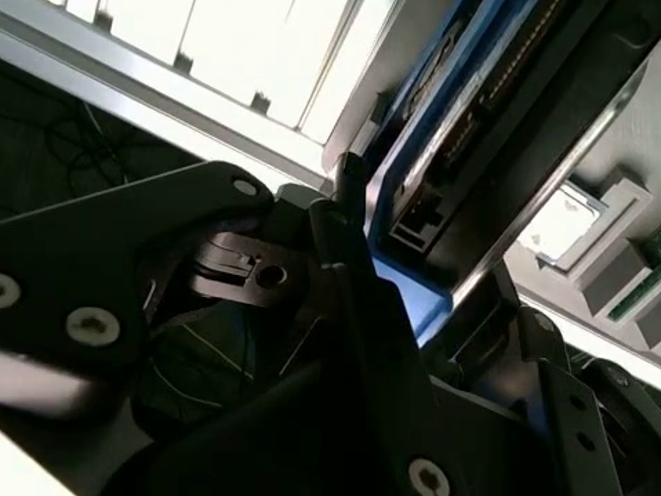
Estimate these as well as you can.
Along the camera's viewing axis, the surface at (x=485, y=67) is 0.096 m out.
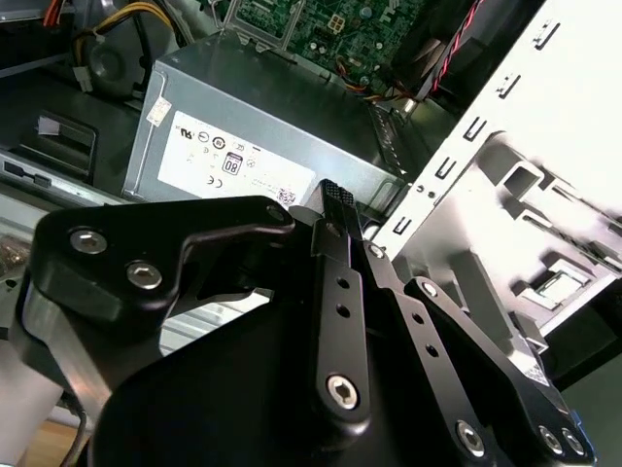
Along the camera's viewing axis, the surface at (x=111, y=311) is 0.067 m out.
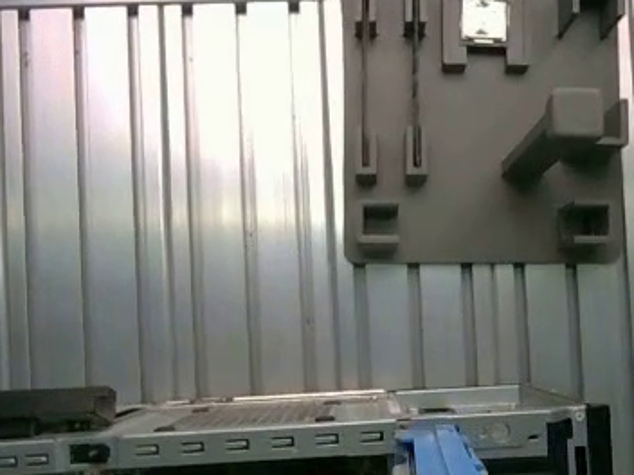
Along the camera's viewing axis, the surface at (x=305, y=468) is 0.495 m out.
